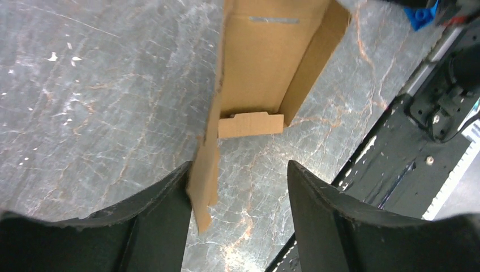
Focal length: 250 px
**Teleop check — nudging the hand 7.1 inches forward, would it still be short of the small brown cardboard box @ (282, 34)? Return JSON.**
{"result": false}

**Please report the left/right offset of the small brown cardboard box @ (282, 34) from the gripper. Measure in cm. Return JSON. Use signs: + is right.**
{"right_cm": 3.4}

